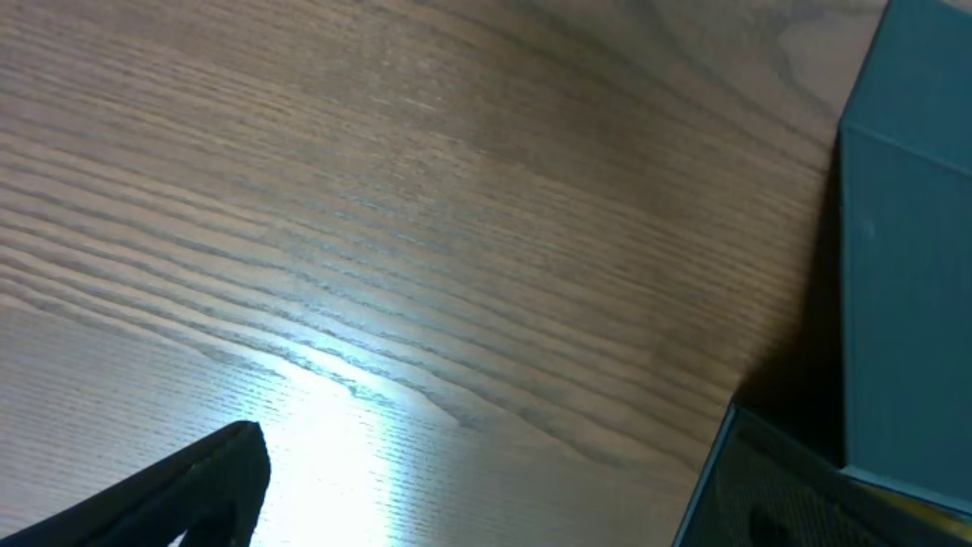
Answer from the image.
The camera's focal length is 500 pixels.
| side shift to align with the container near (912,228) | right: 223 mm |
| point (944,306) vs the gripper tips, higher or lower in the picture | higher |
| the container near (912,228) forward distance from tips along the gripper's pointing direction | 172 mm |
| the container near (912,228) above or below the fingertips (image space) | above |
